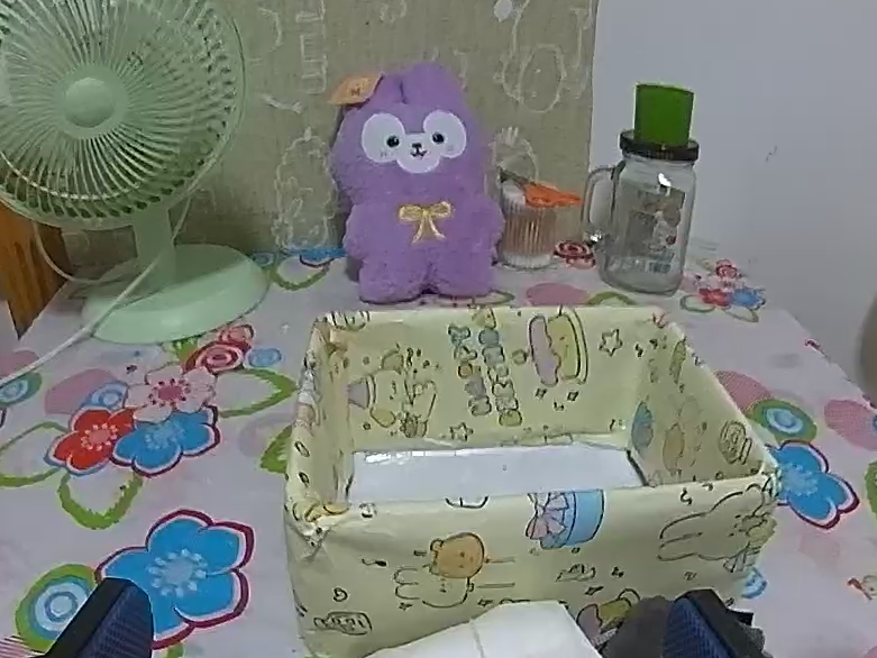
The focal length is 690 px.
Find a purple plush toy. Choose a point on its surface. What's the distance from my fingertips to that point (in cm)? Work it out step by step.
Where the fingertips would meet: pixel (401, 576), depth ≈ 13.1 cm
Purple plush toy: pixel (419, 185), depth ≈ 55.5 cm
Ahead = object depth - fingertip depth = 55.5 - 13.1 = 42.4 cm
Right of the fingertips ≈ 1.4 cm
Down from the fingertips ≈ -20.9 cm
Total distance = √(ahead² + right² + down²) = √(42.4² + 1.4² + (-20.9)²) = 47.3 cm
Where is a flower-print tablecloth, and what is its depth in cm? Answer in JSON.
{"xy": [161, 421], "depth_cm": 45.2}
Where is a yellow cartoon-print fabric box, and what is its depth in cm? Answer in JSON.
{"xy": [526, 472], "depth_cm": 38.2}
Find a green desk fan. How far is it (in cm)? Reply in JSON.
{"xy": [104, 118], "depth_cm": 39.9}
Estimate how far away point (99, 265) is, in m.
0.685
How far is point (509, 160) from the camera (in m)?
0.661
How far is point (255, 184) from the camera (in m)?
0.659
